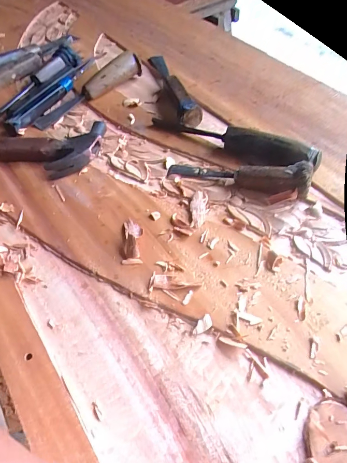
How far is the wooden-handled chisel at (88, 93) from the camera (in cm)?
53.8
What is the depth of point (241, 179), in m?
0.392
